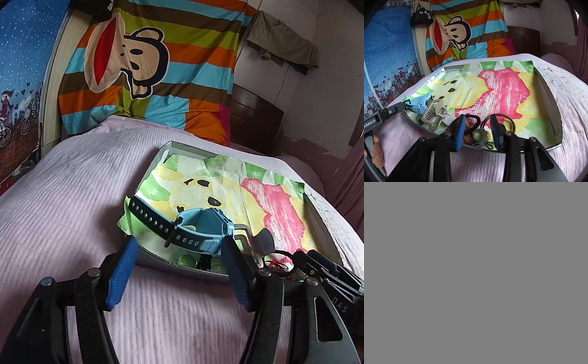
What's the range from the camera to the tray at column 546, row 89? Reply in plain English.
The camera is 14.5 centimetres from the tray at column 546, row 89.
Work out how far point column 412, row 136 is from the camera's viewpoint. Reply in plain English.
It's about 13.1 centimetres away.
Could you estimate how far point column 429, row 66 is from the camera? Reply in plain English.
122.9 centimetres, roughly.
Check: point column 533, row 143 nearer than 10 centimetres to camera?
Yes
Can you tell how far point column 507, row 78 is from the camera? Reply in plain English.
Its depth is about 23.5 centimetres.
